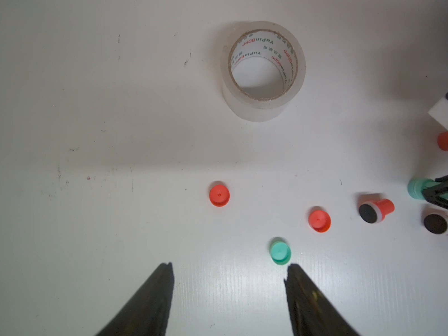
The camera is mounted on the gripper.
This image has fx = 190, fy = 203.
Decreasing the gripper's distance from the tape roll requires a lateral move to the right.
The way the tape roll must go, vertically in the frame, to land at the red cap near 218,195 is down.
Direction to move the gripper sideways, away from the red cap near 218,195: right.
